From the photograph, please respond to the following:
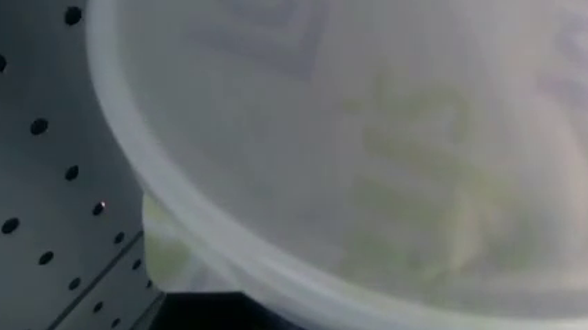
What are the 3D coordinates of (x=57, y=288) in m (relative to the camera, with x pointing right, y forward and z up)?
(-0.092, 0.184, -0.048)

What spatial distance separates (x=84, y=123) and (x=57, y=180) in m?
0.02

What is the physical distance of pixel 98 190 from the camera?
18.0cm

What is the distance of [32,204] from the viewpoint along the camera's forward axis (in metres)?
0.16

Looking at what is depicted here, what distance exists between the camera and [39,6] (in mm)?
128

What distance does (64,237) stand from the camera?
176 mm

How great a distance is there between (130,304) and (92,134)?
0.11 meters

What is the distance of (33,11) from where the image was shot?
0.418ft

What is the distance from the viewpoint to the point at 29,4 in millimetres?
125

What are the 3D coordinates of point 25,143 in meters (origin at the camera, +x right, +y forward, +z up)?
(-0.080, 0.143, 0.006)

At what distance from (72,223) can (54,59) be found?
0.214 ft

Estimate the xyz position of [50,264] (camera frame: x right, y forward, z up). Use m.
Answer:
(-0.090, 0.175, -0.037)

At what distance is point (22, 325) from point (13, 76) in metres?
0.10

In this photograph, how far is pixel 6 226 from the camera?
0.15m

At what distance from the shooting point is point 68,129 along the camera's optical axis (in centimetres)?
15.5

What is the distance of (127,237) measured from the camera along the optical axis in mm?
209
